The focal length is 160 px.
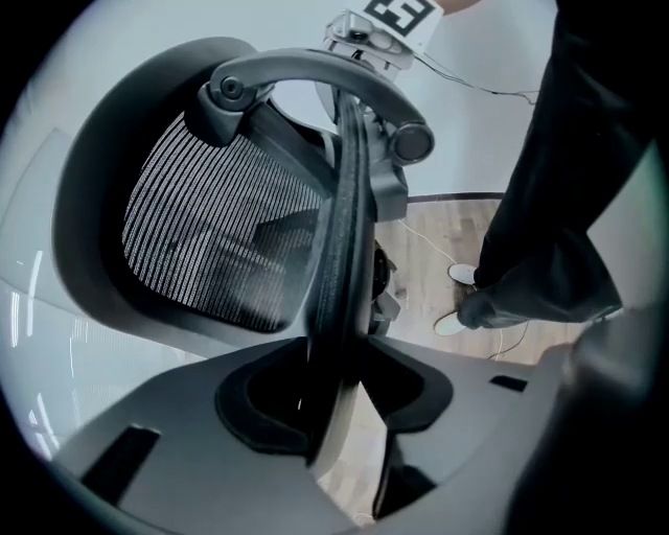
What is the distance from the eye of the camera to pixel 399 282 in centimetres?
102.5

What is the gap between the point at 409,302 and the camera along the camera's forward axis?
37.61 inches

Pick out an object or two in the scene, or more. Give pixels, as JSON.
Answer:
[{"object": "backrest", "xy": [226, 235]}]

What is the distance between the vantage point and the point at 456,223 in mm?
950

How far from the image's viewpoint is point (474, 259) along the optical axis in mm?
834

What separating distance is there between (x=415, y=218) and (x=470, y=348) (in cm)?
96.5

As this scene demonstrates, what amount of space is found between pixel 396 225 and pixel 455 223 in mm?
438

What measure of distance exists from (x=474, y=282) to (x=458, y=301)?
15.6 cm

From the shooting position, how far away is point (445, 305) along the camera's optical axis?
0.844 m

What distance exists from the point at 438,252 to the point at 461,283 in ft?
0.845

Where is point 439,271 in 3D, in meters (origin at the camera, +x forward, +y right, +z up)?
(0.922, 0.693, -0.036)

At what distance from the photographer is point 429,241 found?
1009mm

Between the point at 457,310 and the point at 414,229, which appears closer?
the point at 457,310

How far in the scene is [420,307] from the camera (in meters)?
0.912

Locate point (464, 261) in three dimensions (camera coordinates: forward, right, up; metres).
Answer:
(0.861, 0.857, 0.025)

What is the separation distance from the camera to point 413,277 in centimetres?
99.2
